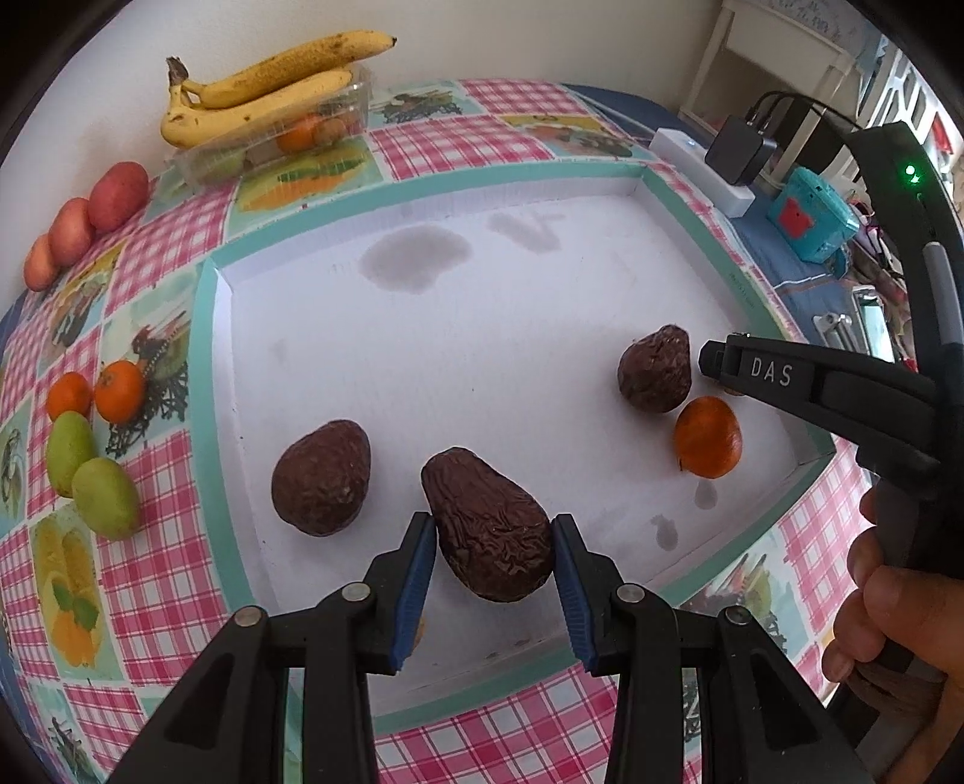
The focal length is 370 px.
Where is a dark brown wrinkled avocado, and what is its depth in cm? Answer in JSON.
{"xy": [493, 529], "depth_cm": 10.8}
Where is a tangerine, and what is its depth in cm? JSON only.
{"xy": [708, 439], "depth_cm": 13.5}
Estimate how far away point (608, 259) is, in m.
0.197
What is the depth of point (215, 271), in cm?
14.8
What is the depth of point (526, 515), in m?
0.112
